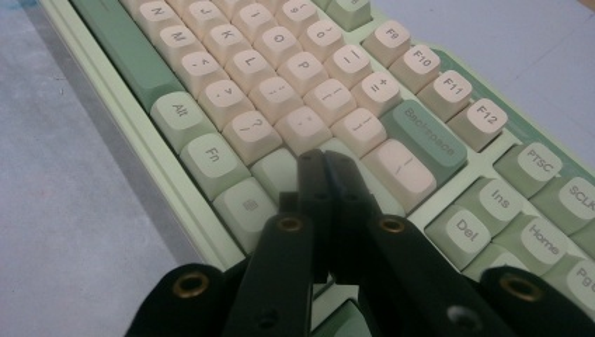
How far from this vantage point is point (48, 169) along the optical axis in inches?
4.96

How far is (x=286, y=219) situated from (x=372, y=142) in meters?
0.064

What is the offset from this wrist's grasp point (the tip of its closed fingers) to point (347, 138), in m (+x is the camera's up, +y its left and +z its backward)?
(0.019, -0.012, -0.011)

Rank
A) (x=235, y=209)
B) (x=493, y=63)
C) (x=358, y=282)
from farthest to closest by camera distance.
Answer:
(x=493, y=63) > (x=235, y=209) > (x=358, y=282)

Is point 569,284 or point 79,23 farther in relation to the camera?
point 79,23

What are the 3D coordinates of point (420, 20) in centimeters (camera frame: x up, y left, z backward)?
(10.8, -9.0, -22.2)

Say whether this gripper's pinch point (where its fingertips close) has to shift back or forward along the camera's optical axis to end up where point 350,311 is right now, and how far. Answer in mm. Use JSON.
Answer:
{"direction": "back", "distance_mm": 18}

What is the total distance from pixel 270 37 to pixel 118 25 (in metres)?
0.066

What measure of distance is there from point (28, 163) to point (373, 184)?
0.141 m

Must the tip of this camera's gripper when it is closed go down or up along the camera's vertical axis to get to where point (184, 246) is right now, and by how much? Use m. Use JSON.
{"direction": "down", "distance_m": 0.024}

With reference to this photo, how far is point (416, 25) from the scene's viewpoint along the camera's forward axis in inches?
8.58

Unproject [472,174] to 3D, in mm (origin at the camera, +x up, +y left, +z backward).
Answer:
(-3, -73, -126)

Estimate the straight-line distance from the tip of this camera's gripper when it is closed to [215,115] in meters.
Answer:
0.050

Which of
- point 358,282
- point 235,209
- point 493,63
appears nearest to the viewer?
point 358,282

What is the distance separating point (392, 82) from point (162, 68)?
0.321 feet

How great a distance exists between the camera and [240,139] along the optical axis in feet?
0.373

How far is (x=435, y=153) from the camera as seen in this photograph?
120 mm

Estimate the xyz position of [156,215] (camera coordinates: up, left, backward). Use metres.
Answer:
(-0.019, 0.057, -0.125)

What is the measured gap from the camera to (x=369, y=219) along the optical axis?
74 mm

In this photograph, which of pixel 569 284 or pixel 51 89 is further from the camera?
pixel 51 89

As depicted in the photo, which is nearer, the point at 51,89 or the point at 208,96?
the point at 208,96

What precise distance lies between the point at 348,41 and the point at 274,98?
0.056 m

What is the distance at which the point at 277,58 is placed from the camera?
137 millimetres

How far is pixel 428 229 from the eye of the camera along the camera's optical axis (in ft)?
0.372

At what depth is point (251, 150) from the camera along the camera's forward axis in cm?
11.4

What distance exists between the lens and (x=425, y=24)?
220 mm

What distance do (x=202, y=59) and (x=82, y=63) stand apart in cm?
5.3
